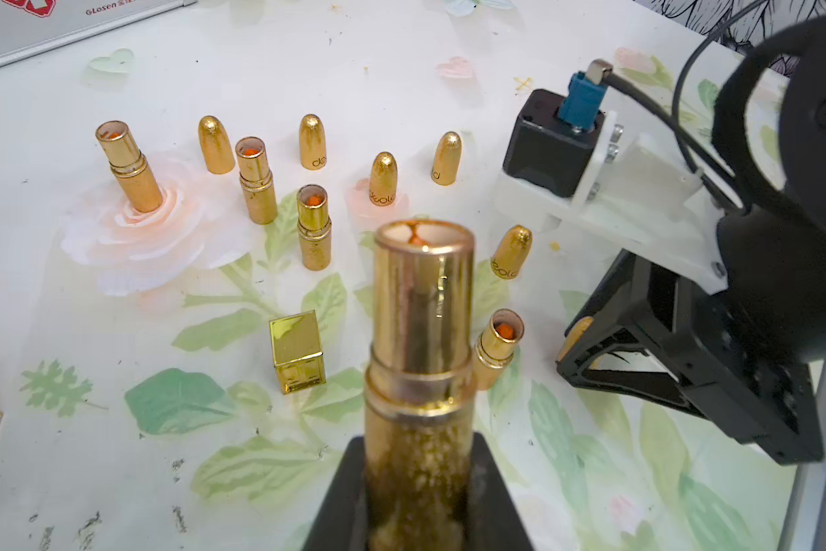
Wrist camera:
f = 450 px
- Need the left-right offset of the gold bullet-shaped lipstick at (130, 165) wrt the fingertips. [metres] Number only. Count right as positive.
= -0.175
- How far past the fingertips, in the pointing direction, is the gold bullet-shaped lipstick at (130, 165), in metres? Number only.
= 0.190
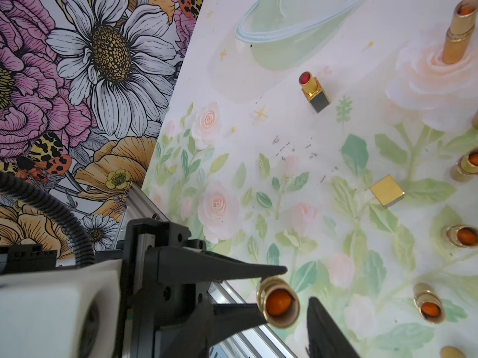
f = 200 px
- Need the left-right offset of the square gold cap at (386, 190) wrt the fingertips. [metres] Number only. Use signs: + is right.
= 0.128
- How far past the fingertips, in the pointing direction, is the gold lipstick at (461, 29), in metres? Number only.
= 0.163
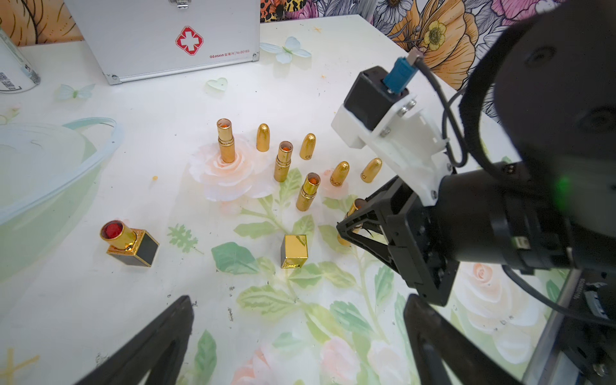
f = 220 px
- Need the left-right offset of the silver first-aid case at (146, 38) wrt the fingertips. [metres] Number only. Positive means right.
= -0.226
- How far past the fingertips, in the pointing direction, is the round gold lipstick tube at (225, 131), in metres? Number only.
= 0.195
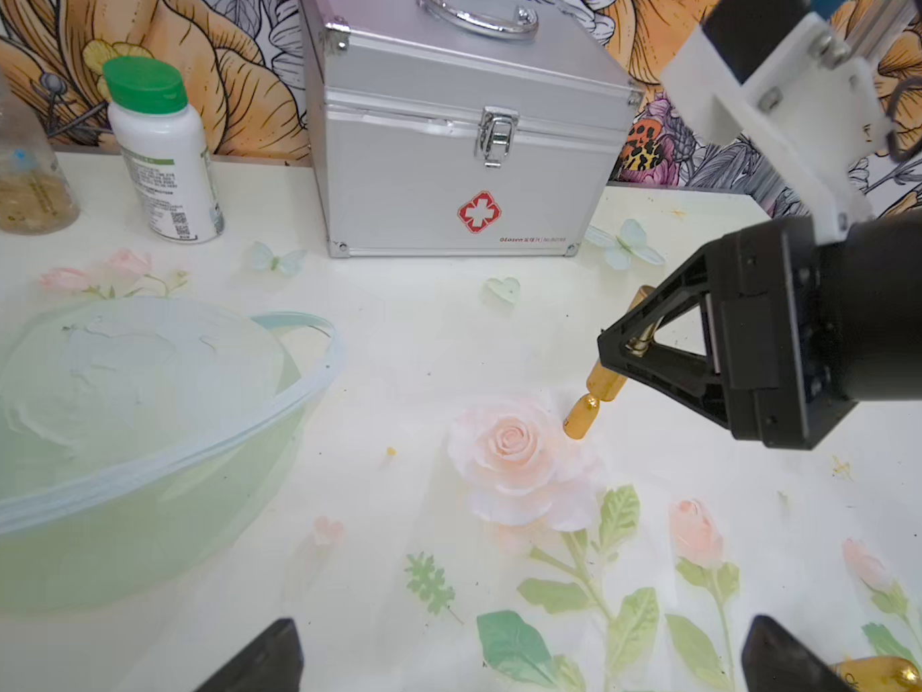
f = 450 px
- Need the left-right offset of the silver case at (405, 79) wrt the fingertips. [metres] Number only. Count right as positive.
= -0.083
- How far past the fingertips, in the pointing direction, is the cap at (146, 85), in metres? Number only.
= 0.268
